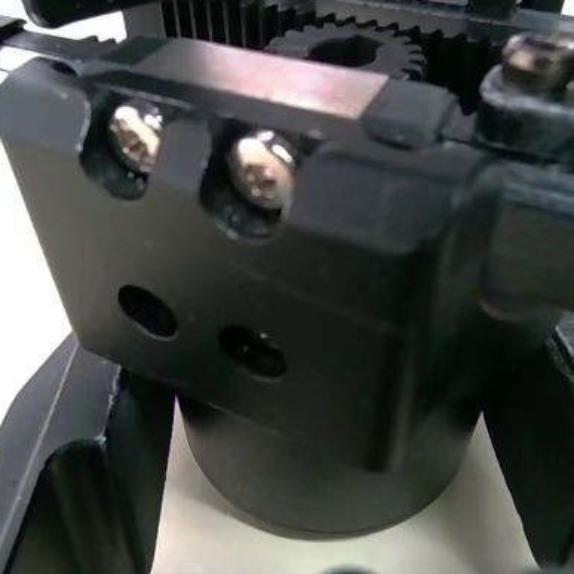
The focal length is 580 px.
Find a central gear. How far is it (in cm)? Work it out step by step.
Position in the image: (378, 49)
Opposite edges: (287, 32), (424, 60)
Size in pixels = sqrt((424 - 287)**2 + (60 - 32)**2) = 140 px
Physical size ~ 1.6 cm
Distance from the camera = focal length * physical size / size in pixels = 580 * 1.6 / 140 = 6.6 cm
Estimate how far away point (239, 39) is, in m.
0.072
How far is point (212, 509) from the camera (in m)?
0.085
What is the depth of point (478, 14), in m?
0.063
